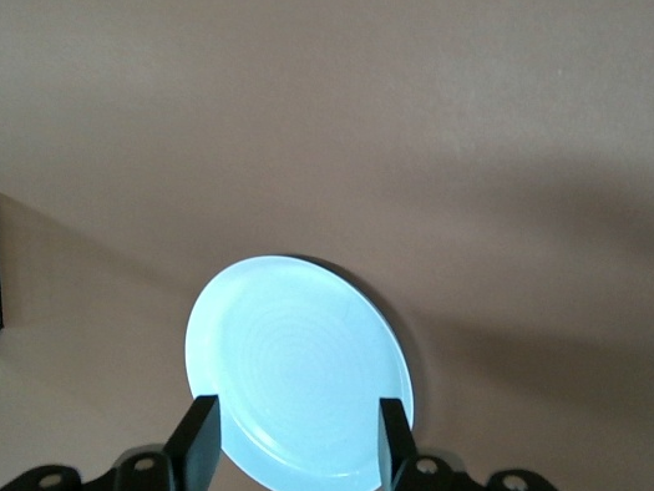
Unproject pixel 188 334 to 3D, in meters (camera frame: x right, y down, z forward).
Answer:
(-0.107, 0.069, 0.375)

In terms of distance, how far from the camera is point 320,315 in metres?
0.34

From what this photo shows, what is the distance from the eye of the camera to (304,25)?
30.4 centimetres

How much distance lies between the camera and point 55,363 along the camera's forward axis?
0.49m

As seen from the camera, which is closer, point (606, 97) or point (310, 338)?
point (606, 97)

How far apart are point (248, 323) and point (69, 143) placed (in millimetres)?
229

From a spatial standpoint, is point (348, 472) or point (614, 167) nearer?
point (614, 167)

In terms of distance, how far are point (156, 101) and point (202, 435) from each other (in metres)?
0.30

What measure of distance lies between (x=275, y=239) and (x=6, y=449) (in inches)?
18.77

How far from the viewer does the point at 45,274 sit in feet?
1.55

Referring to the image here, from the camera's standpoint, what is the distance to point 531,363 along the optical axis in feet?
0.92

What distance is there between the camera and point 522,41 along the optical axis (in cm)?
25.2

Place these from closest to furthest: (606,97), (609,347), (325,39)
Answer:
(606,97)
(609,347)
(325,39)

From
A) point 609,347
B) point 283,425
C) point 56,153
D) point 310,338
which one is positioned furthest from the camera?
point 56,153

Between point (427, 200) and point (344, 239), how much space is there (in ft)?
0.20

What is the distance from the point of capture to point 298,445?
1.205 ft

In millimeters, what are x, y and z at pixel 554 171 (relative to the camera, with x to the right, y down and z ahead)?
(122, -40, 256)

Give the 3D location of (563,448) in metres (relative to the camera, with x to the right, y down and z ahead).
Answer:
(0.140, 0.120, 0.280)

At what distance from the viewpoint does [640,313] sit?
0.820 feet

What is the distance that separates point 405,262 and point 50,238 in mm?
348

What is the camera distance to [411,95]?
282 mm

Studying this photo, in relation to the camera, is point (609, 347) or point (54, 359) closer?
point (609, 347)

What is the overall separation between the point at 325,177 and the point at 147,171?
0.16 metres
